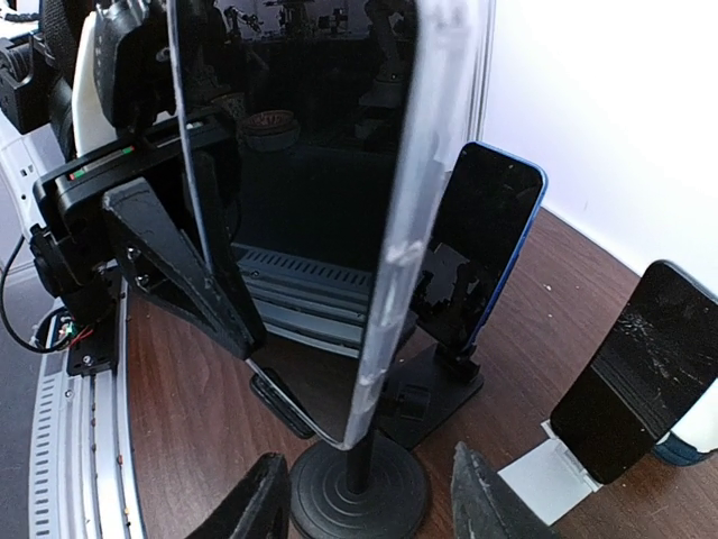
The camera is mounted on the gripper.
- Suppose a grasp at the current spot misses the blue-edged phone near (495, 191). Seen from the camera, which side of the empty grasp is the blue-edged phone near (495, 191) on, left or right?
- Right.
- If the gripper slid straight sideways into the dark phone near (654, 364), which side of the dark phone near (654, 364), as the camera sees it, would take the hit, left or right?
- Left.
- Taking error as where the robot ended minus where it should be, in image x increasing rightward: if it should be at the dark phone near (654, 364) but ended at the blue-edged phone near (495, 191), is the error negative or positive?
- Negative.
